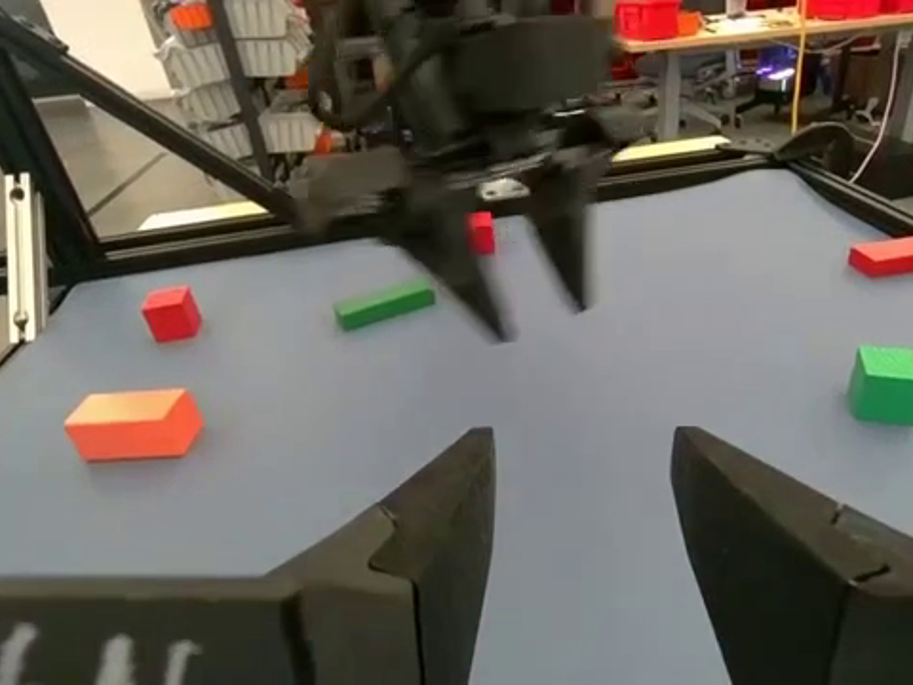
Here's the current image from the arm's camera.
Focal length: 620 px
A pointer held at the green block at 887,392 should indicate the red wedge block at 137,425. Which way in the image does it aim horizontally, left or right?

Left

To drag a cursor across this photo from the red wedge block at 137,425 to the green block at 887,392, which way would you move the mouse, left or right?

Right

